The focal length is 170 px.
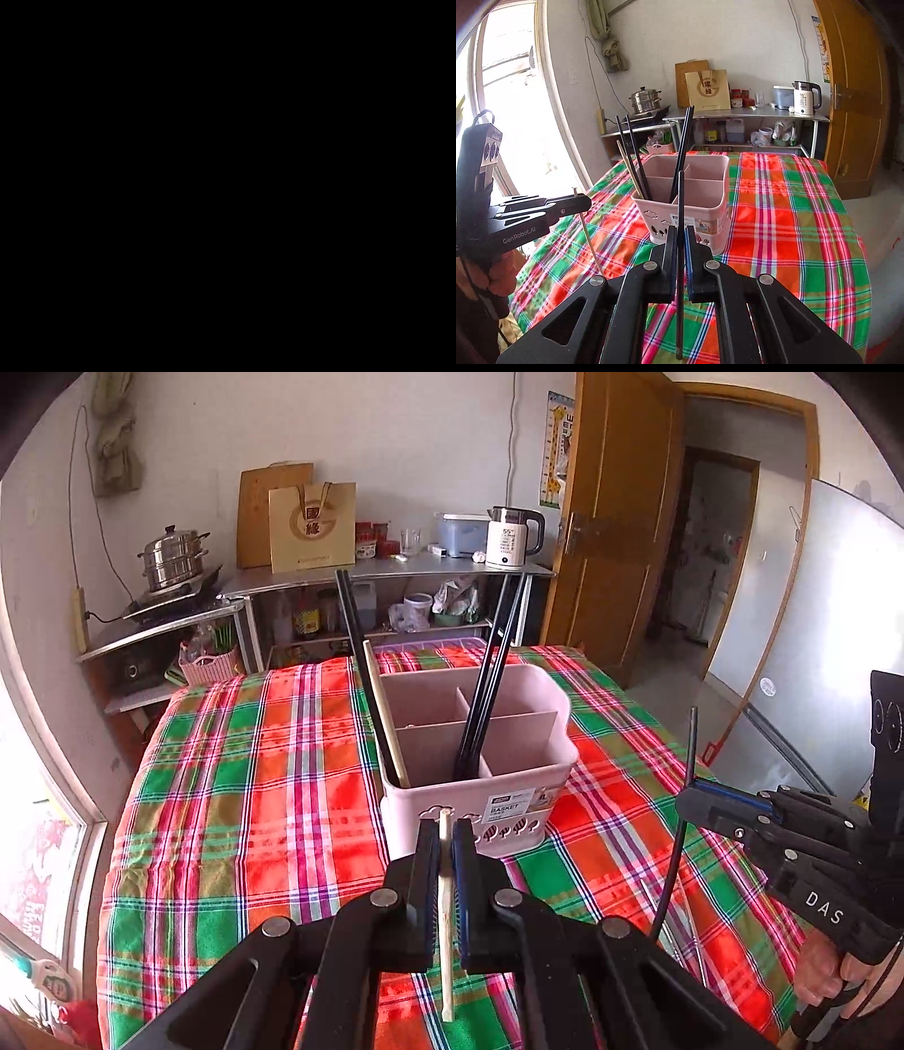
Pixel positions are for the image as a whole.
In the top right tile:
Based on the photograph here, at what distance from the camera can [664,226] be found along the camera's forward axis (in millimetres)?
285

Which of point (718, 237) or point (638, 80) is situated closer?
point (718, 237)

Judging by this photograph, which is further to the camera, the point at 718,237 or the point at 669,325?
the point at 718,237

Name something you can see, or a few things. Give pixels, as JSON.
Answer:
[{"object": "black chopstick", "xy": [680, 252]}, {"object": "window", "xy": [512, 83]}, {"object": "pink divided utensil basket", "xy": [697, 207]}]

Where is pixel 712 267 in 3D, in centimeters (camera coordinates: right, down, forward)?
(1.5, 3.5, 7.1)

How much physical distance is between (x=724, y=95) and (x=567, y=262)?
4.334ft

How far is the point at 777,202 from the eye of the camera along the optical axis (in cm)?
34.2

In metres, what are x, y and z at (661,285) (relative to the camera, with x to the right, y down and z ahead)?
(-0.007, 0.041, 0.065)

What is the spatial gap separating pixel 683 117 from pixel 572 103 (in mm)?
918

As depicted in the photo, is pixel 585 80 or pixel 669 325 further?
pixel 585 80

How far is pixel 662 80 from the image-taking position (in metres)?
1.411

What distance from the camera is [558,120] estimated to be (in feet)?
3.472

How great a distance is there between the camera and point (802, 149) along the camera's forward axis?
1.131 meters

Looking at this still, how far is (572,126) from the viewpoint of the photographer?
1.136 metres

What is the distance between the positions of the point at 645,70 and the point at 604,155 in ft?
3.079

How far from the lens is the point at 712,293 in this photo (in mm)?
60

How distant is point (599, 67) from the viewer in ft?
3.914

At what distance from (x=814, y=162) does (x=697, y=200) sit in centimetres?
47.3
